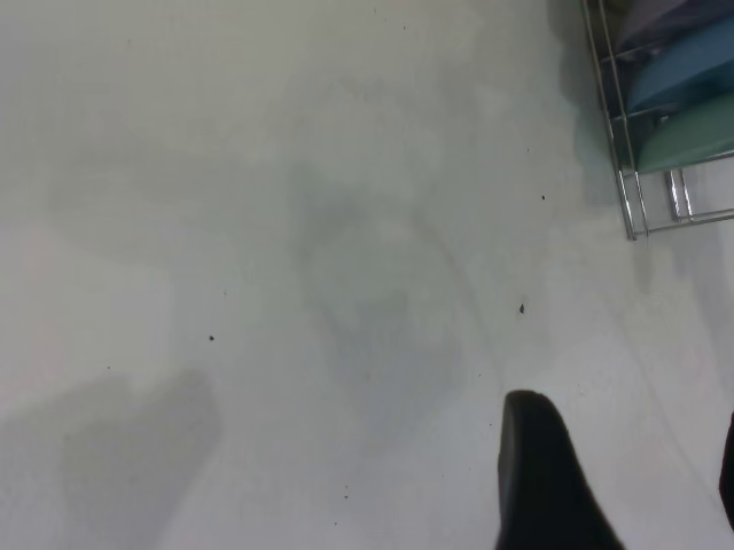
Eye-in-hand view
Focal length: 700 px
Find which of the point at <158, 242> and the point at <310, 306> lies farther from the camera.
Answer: point at <310, 306>
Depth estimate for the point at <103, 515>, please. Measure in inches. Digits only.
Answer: 7.0
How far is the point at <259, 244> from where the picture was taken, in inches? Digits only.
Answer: 8.7
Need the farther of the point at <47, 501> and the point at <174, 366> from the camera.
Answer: point at <174, 366>
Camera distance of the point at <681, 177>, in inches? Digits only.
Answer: 20.3
